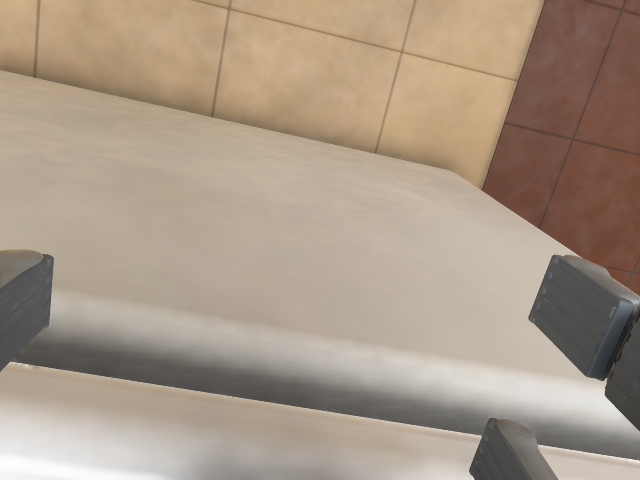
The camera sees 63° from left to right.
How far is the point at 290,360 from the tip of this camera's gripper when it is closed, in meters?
0.113

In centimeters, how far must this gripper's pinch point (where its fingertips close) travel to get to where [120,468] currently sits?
8.0

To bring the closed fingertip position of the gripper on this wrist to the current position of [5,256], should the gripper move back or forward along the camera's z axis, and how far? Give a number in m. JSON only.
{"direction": "back", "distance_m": 0.020}

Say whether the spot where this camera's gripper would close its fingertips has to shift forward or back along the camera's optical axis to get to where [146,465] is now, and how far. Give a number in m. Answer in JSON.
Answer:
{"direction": "forward", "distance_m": 0.027}

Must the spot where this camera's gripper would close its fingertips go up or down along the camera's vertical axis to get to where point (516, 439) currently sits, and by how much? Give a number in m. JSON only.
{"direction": "down", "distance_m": 0.031}

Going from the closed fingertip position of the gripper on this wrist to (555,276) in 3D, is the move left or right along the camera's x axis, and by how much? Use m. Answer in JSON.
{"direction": "right", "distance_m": 0.070}

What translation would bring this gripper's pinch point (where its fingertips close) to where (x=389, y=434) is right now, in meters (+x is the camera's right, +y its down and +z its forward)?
(0.035, 0.050, 0.057)

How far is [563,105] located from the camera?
0.998m

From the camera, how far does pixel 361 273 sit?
363 millimetres

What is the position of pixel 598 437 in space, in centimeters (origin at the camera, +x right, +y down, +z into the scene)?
(14.7, 10.4, 27.4)

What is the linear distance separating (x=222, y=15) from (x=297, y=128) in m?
0.237

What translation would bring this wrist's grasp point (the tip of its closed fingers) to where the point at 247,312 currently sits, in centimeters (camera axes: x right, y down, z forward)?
(-3.0, 1.2, 12.5)

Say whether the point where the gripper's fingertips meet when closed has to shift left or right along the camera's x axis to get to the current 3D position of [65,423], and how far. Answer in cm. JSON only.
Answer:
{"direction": "left", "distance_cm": 7.7}

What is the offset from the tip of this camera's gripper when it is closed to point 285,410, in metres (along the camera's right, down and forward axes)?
(-0.006, 0.041, 0.058)

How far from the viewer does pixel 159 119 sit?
0.795 metres

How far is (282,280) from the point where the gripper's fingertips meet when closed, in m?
0.176

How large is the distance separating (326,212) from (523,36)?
27.06 inches

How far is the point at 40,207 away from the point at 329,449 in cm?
26.2

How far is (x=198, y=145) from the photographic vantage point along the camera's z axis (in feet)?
2.196

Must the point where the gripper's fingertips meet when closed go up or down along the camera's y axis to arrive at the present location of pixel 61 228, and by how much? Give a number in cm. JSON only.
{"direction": "up", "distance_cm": 3.2}
